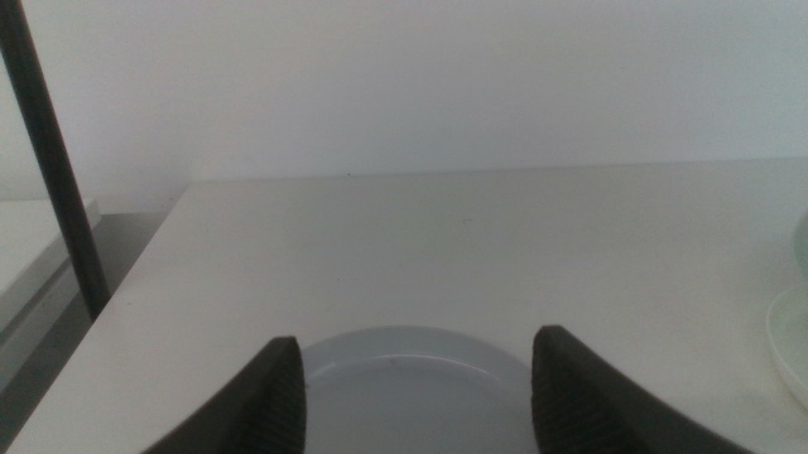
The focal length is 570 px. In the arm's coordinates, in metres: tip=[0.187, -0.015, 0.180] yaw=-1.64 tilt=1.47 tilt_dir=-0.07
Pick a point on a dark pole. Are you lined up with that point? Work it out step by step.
Dark pole: at (51, 165)
Where the gripper would land if lowered straight down: below the picture
Error right in the picture ≈ -0.244 m
Error up in the picture ≈ 0.282 m
Picture right, in the arm's axes = (cos(yaw), sin(yaw)) = (cos(-1.64), sin(-1.64)) = (-0.069, -0.998)
Picture up, in the arm's axes = (-sin(yaw), cos(yaw)) = (0.998, -0.069)
Move = error right × picture right + error up × picture up = -0.244 × (-0.069, -0.998) + 0.282 × (0.998, -0.069) = (0.298, 0.224) m
Goal = tip + move = (0.187, -0.015) + (0.298, 0.224) = (0.485, 0.209) m
Length of the move = √(0.298² + 0.224²) = 0.373 m
Lined up (within 0.02 m)? 0.373 ≥ 0.02, so no
